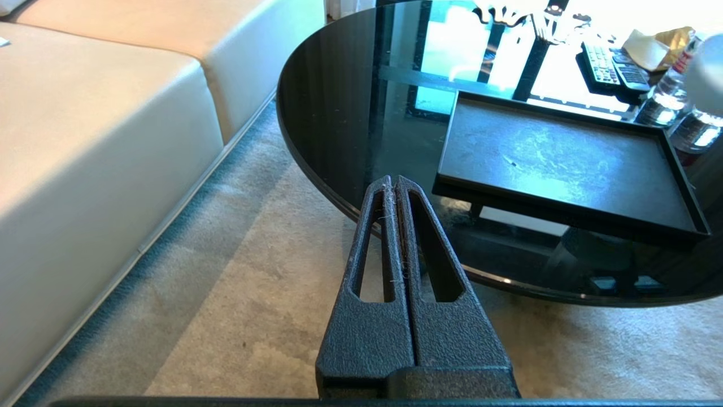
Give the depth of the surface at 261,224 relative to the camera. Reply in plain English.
The distance from the camera to the surface at 261,224 comes out to 1040 millimetres.
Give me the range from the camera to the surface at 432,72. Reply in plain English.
The surface at 432,72 lies at roughly 762 millimetres from the camera.
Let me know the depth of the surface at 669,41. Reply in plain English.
The camera is separated from the surface at 669,41 by 790 millimetres.
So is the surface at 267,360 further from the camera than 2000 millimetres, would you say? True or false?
False
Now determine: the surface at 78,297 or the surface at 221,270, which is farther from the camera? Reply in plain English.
Of the surface at 78,297 and the surface at 221,270, the one farther from the camera is the surface at 221,270.
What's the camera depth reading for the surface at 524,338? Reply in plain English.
Measured from the camera, the surface at 524,338 is 832 millimetres away.
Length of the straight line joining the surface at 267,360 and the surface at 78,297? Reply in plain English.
The 3D distance between the surface at 267,360 and the surface at 78,297 comes to 371 millimetres.
